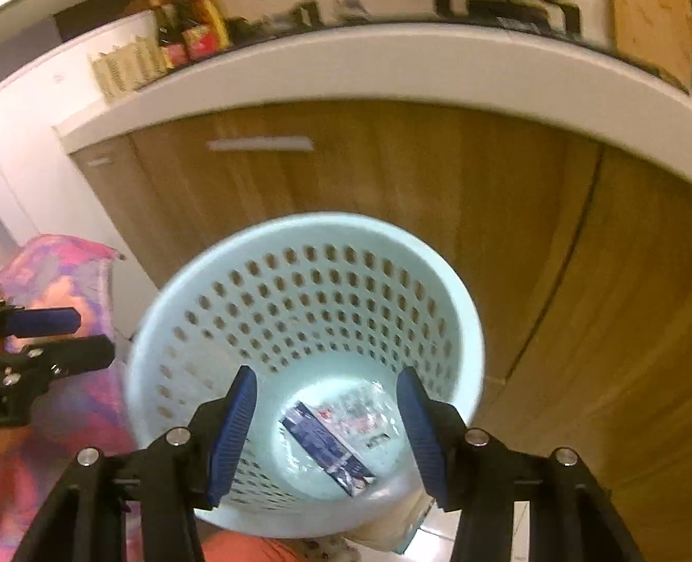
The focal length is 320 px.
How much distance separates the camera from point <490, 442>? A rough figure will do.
72 millimetres
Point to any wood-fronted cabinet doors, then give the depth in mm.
<382, 194>, 280 millimetres
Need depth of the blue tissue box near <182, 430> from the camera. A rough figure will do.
I don't see any blue tissue box in this image.
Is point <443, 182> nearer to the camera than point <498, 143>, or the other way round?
point <498, 143>
